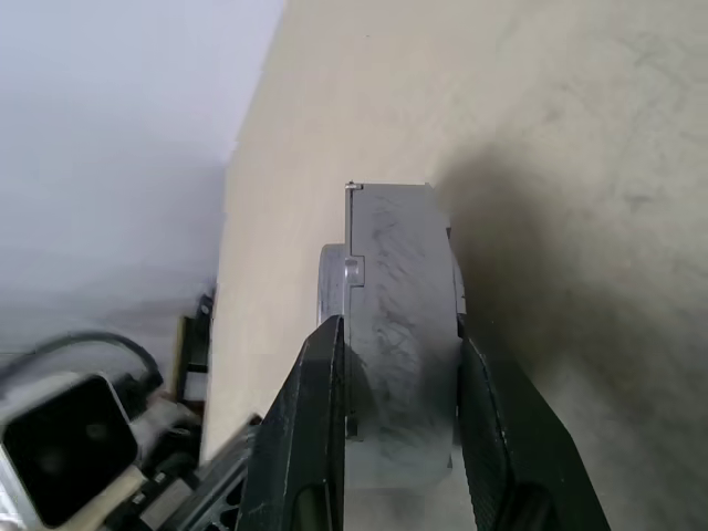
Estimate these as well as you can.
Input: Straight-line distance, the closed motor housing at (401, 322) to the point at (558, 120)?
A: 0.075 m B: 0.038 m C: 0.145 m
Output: A: 0.075 m
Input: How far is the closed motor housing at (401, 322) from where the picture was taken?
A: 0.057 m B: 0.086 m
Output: B: 0.086 m
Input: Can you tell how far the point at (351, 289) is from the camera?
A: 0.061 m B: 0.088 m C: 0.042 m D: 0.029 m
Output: B: 0.088 m
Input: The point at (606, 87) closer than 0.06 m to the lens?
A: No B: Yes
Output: A: No
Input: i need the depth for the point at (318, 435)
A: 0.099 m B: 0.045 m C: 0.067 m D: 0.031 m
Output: C: 0.067 m
